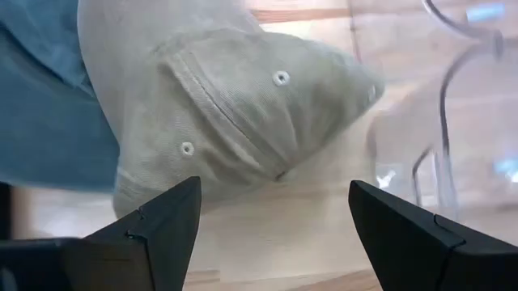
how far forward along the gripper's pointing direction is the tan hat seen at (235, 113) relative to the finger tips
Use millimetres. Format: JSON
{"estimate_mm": 40}
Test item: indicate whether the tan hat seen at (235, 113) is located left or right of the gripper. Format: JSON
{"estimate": "left"}
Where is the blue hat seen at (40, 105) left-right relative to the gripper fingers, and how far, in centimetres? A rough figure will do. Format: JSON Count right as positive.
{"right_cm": -20}
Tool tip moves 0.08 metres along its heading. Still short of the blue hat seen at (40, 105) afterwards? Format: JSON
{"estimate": true}
